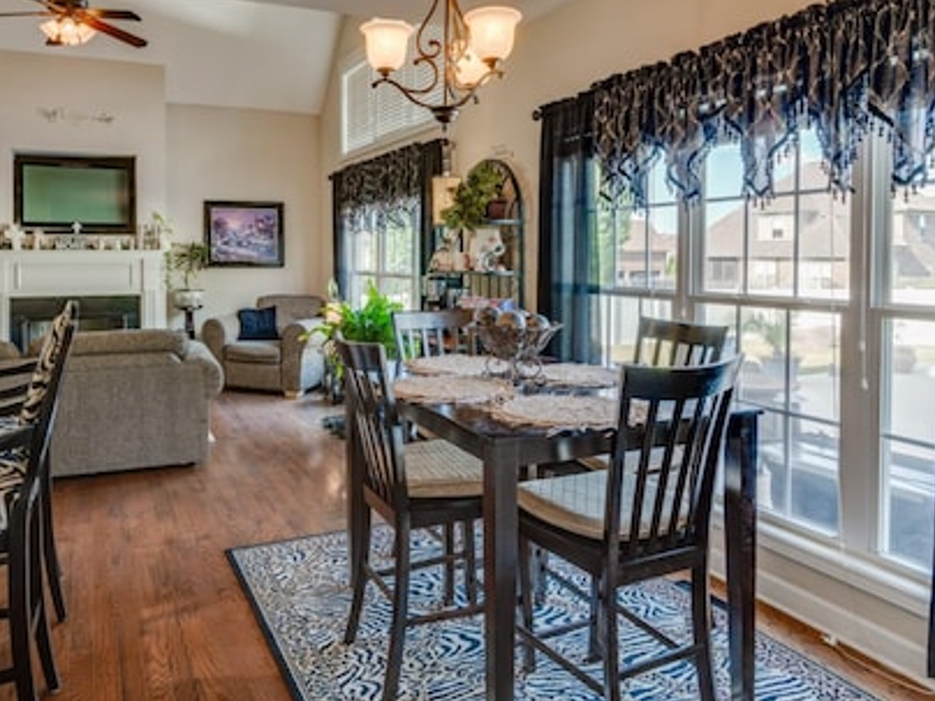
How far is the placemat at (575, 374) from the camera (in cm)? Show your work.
Opposite edges: (541, 376), (620, 376)
Actual span ≈ 27.8 cm
Apparent span = 620 - 541 = 79 px
Focal length ≈ 710 px
Depth = focal length · actual span / apparent span = 710 · 27.8 / 79 = 249.8 cm
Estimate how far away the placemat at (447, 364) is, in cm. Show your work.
Opposite edges: (405, 366), (489, 368)
Actual span ≈ 31.9 cm
Apparent span = √((489 - 405)² + (368 - 366)²) = 84 px
Depth = focal length · actual span / apparent span = 710 · 31.9 / 84 = 269.6 cm
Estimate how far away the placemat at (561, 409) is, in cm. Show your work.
Opposite edges: (489, 412), (618, 412)
Actual span ≈ 36.1 cm
Apparent span = 618 - 489 = 129 px
Depth = focal length · actual span / apparent span = 710 · 36.1 / 129 = 198.7 cm
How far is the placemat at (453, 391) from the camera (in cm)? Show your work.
Opposite edges: (393, 389), (514, 390)
Actual span ≈ 39.1 cm
Apparent span = √((514 - 393)² + (390 - 389)²) = 121 px
Depth = focal length · actual span / apparent span = 710 · 39.1 / 121 = 229.4 cm
